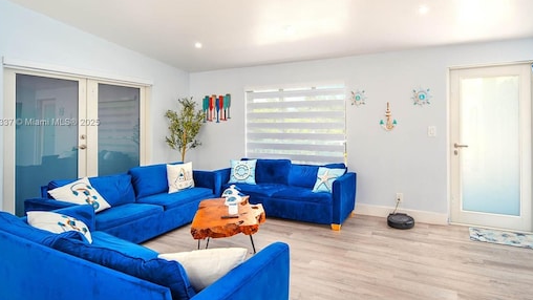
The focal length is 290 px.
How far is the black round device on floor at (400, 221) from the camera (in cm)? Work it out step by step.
Edge pixels: (386, 219), (415, 222)
Actual size ≈ 36.9 cm
Apparent size = sqrt((415 - 386)^2 + (222 - 219)^2) = 29 px
Depth = focal length * actual size / apparent size = 290 * 36.9 / 29 = 369.0 cm
